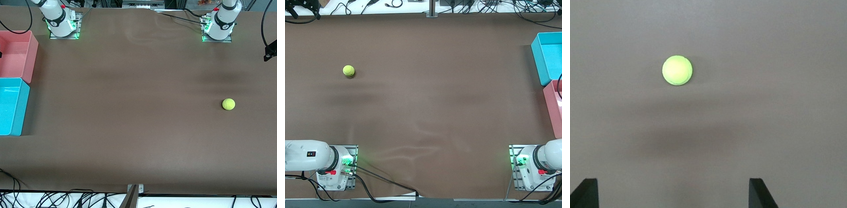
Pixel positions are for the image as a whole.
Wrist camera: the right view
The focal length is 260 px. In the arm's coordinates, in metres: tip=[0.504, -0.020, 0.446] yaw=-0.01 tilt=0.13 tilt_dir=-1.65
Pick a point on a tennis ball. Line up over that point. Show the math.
Tennis ball: pixel (676, 70)
Where the gripper would land: (687, 74)
Error right in the image ≈ -0.022 m
Error up in the image ≈ 0.010 m
Image right, in the arm's axes = (cos(yaw), sin(yaw)) = (cos(-0.01), sin(-0.01)) = (1.000, -0.010)
Image up, in the arm's axes = (-sin(yaw), cos(yaw)) = (0.010, 1.000)
Move = error right · image right + error up · image up = -0.022 · (1.000, -0.010) + 0.010 · (0.010, 1.000) = (-0.022, 0.010) m
Target = tip + move = (0.504, -0.020) + (-0.022, 0.010) = (0.482, -0.010) m
Length of the move = √((-0.022)² + 0.010²) = 0.024 m
Lined up to begin with (within 0.02 m)? 0.024 ≥ 0.02, so no
